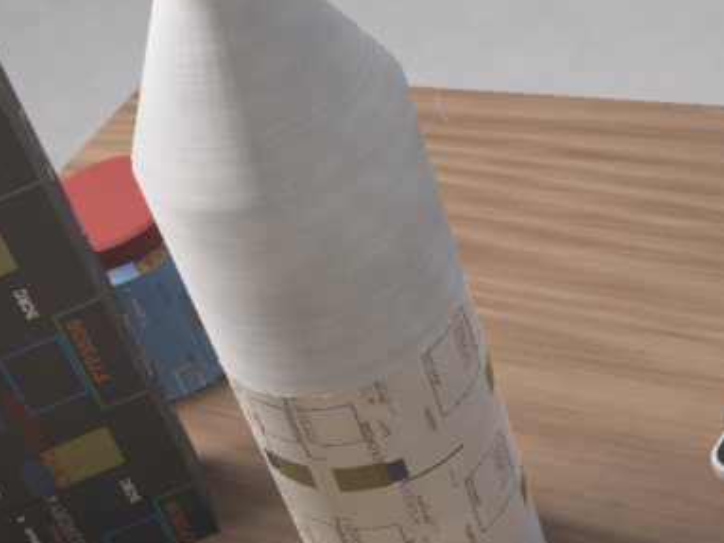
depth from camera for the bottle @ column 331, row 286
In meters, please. In camera coordinates, the bottle @ column 331, row 286 has a depth of 0.432 metres.
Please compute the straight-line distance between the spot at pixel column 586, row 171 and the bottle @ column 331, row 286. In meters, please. A straight line from the spot at pixel column 586, row 171 to the bottle @ column 331, row 286 would be 0.363 metres long.
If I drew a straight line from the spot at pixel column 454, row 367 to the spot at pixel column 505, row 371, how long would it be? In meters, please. In the real scene, the spot at pixel column 454, row 367 and the spot at pixel column 505, row 371 are separated by 0.199 metres, point to point.
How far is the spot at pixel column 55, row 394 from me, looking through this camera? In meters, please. In camera coordinates, the spot at pixel column 55, row 394 has a depth of 0.573 metres.
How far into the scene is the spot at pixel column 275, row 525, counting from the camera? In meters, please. The spot at pixel column 275, row 525 is at a depth of 0.636 metres.
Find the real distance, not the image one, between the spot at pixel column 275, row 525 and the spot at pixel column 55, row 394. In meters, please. The spot at pixel column 275, row 525 and the spot at pixel column 55, row 394 are 0.122 metres apart.
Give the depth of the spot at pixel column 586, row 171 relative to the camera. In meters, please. The distance from the camera to the spot at pixel column 586, row 171 is 0.768 metres.
